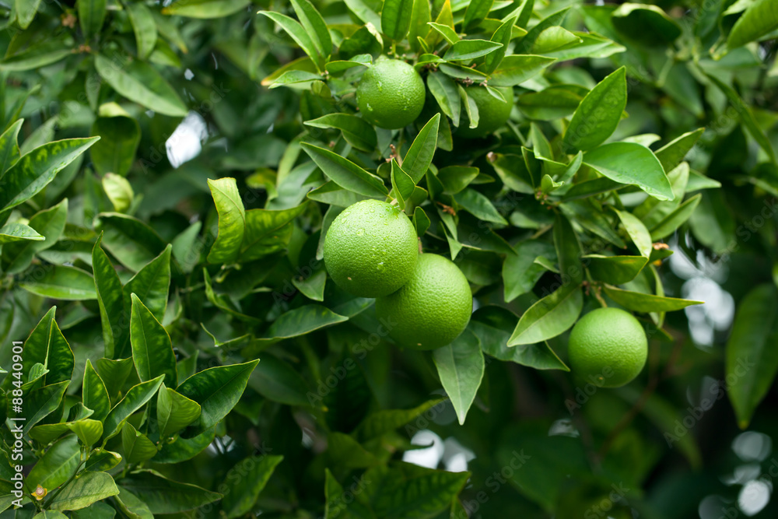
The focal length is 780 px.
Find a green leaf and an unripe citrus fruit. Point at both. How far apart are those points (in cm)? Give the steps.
Green leaf: at (109, 303), depth ≈ 53.0 cm
Unripe citrus fruit: at (371, 249), depth ≈ 46.2 cm
Difference across the image ≈ 18.3 cm
Depth difference = 53.0 − 46.2 = 6.8 cm
Distance = √(difference across the image² + depth difference²) = √(18.3² + 6.8²) = 19.5 cm
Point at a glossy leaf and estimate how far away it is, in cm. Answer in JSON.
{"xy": [646, 300], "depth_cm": 53.9}
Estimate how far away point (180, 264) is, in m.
0.62
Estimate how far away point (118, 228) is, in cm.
60.4
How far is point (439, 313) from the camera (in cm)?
49.1
